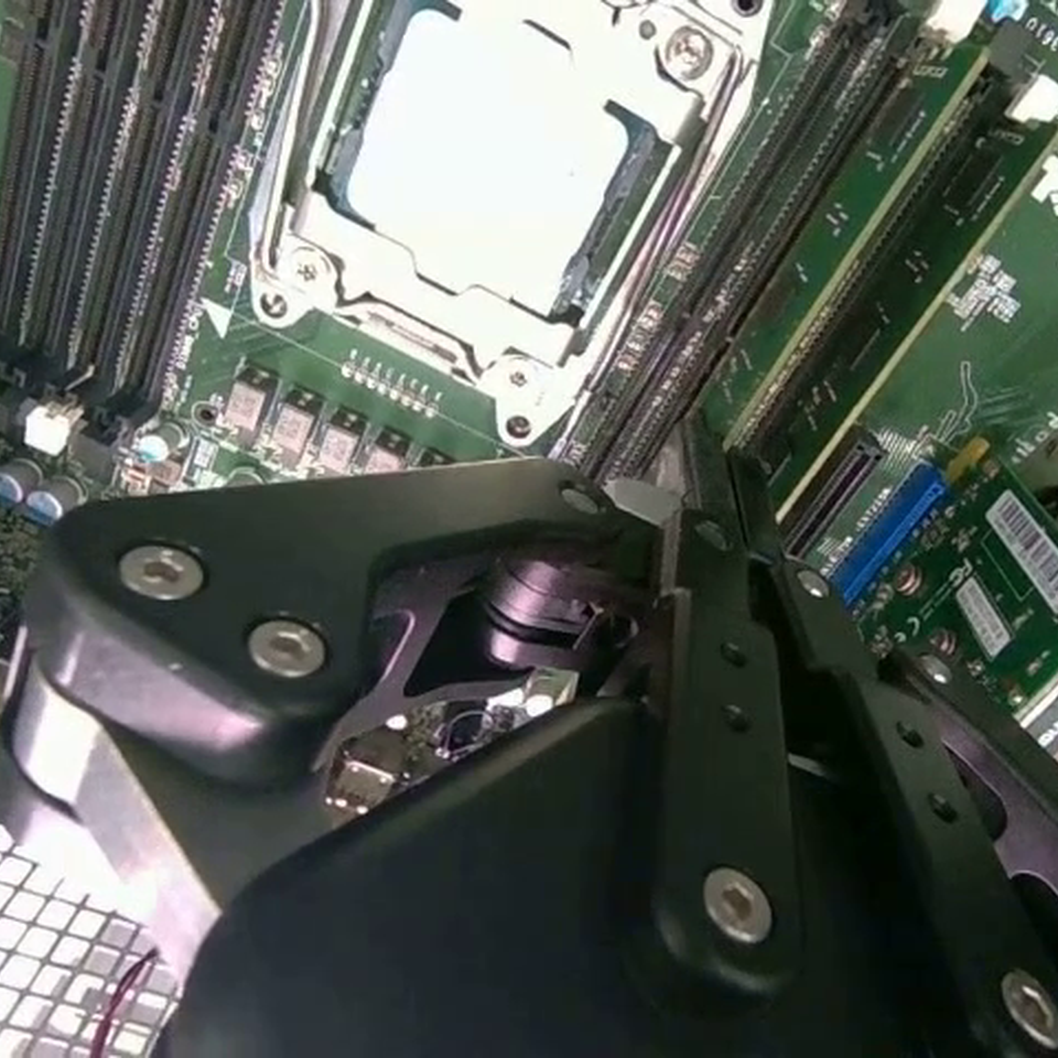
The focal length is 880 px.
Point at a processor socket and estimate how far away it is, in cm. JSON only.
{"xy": [510, 155], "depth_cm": 15.9}
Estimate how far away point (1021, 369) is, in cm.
18.7
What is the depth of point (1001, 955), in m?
0.070
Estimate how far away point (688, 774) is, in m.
0.074
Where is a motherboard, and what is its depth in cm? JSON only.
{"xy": [270, 241], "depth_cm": 16.9}
